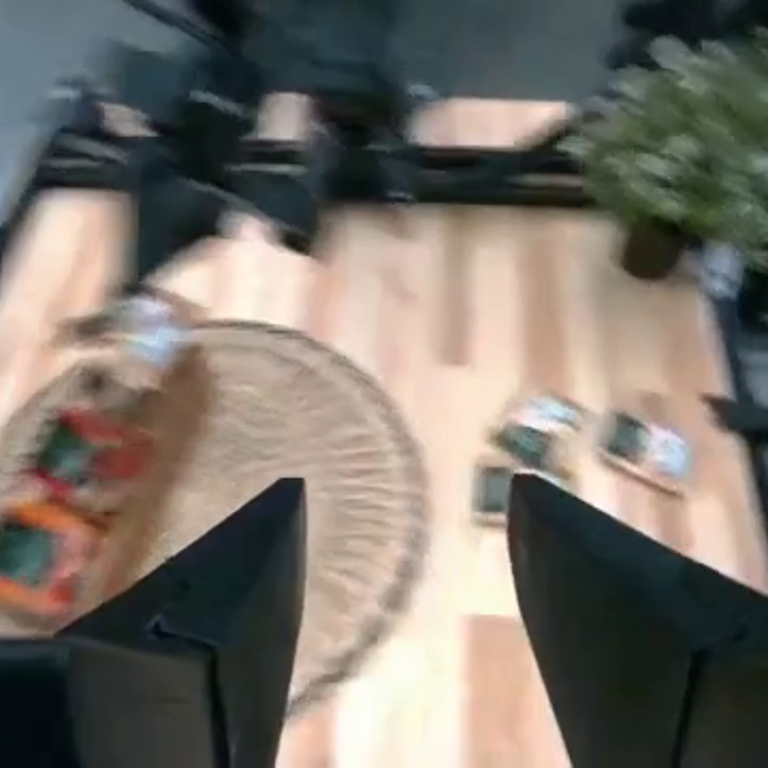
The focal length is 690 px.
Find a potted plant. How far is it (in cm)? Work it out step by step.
Location: (700, 148)
Edge pixels: (684, 42), (707, 241)
Size in pixels = √((707 − 684)² + (241 − 42)²) = 200 px
True size ≈ 15.6 cm
Depth = focal length × true size ÷ size in pixels = 690 × 15.6 ÷ 200 = 53.8 cm
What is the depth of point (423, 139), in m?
0.80
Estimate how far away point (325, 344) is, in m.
0.65
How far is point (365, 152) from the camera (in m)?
0.71
